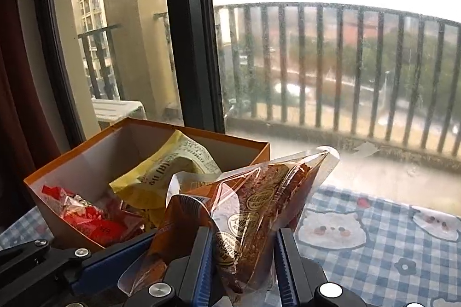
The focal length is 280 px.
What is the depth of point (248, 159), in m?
0.39
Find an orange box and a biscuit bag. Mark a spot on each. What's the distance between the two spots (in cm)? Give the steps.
Orange box: at (85, 170), depth ≈ 42.2 cm
Biscuit bag: at (142, 189), depth ≈ 30.2 cm
Offset across the image ≈ 15.2 cm
Depth offset = 42.2 - 30.2 = 12.0 cm
Distance = √(offset across the image² + depth offset²) = √(15.2² + 12.0²) = 19.4 cm
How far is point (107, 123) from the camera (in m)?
1.51
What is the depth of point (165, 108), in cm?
262.1
